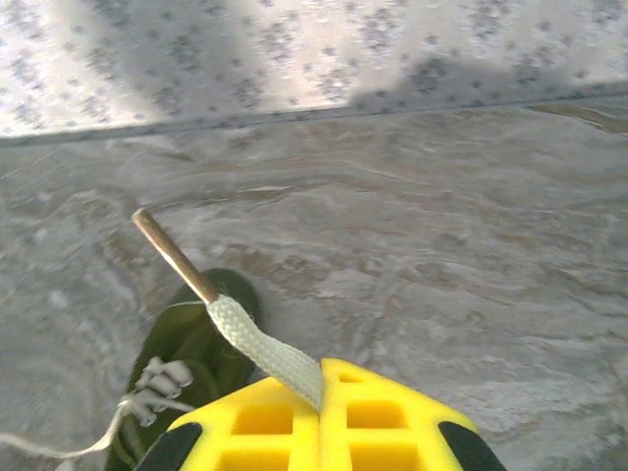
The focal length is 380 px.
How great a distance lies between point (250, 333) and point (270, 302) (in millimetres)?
311

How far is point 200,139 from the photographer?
525 millimetres

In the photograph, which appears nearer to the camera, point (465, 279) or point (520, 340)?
point (520, 340)

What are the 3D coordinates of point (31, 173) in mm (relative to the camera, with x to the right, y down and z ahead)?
(-413, -91, 553)

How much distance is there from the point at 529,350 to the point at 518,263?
81 millimetres

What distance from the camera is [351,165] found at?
452 millimetres

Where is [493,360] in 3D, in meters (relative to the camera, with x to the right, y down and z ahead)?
(0.145, 0.102, 0.311)

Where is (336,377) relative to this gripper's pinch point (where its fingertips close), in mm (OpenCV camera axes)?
(3, -5, -11)

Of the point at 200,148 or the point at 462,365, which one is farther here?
the point at 200,148

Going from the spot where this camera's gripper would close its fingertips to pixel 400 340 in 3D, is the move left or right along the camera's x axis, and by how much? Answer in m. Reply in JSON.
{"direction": "right", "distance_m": 0.073}

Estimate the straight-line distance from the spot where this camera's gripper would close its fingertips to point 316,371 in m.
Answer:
0.02

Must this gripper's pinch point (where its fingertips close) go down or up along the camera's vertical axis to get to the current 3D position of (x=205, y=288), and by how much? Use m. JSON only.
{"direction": "up", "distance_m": 0.025}

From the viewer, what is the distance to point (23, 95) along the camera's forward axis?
0.54 meters

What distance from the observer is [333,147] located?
0.47 meters

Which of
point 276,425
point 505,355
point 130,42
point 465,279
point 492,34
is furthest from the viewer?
point 130,42

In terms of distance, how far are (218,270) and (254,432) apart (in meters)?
0.30

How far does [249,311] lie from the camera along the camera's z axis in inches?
13.31

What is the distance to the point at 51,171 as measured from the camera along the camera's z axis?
0.55m

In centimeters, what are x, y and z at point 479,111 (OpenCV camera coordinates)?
(19.9, -15.2, 46.3)

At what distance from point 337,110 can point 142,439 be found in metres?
0.42

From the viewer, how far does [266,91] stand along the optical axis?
50.1 cm

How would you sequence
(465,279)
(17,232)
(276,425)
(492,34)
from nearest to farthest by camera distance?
1. (276,425)
2. (465,279)
3. (492,34)
4. (17,232)

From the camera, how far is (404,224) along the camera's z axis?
396 millimetres

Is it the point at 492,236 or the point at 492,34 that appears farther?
the point at 492,34

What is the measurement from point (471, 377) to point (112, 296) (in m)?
0.36

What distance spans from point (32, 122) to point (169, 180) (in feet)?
0.91

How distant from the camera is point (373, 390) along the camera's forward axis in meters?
0.07
